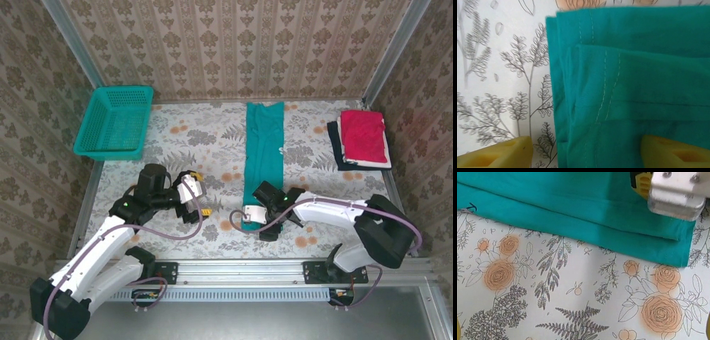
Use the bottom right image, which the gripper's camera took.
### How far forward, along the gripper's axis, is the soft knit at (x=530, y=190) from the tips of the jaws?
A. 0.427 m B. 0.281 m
B

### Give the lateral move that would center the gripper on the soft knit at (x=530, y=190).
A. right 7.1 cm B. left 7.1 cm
B

